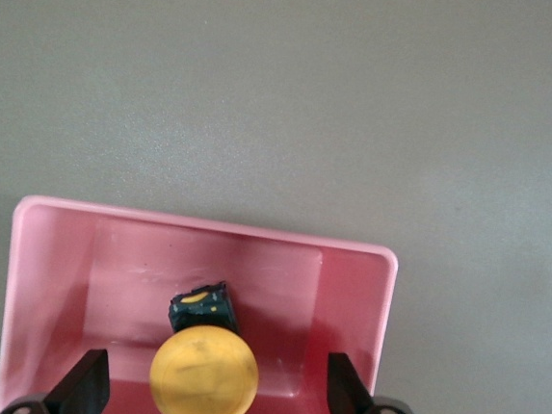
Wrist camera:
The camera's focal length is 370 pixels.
Question: Which side is the yellow button at x=204, y=377 on compared to the pink tray at x=51, y=282 in the image, right or left?
Answer: right

Question: I need the image direction: is the yellow button at x=204, y=377 up or down from the pink tray at x=51, y=282 in this shot?
Answer: down

